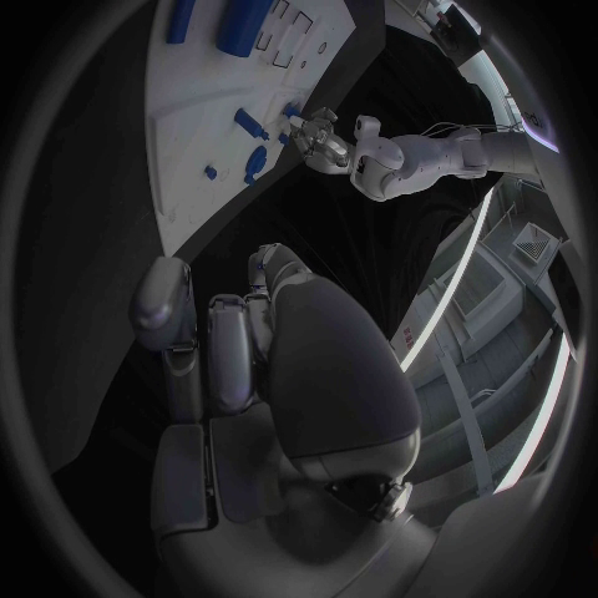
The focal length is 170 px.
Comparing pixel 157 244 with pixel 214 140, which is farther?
pixel 157 244

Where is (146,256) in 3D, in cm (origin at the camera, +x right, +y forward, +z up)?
(-21.6, 19.0, 5.0)

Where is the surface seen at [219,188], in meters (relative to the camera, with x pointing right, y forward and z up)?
(-0.138, 0.275, 0.165)

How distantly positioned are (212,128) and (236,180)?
0.586 ft

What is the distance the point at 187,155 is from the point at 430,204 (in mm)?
1347

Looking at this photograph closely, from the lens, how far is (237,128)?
0.585 feet

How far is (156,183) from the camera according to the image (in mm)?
128

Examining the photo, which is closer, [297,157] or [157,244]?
[157,244]

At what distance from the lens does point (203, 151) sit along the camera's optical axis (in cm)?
15.6

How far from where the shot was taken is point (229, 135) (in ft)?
0.574

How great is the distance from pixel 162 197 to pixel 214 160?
8.6 centimetres

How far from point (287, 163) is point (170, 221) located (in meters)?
0.523

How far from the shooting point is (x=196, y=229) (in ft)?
0.955

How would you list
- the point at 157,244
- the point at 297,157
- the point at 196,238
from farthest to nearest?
the point at 297,157 > the point at 196,238 > the point at 157,244

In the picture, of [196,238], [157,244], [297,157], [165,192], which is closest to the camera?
[165,192]

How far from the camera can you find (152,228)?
175 mm

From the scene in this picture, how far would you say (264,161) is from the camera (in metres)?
0.335

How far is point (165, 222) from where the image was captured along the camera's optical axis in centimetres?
18.4

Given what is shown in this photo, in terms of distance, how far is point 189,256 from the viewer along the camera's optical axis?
0.352m

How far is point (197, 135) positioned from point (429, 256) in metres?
1.418

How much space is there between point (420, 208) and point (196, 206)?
121.2 cm

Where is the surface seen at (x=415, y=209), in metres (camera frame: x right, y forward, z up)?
(0.774, 0.850, 0.451)
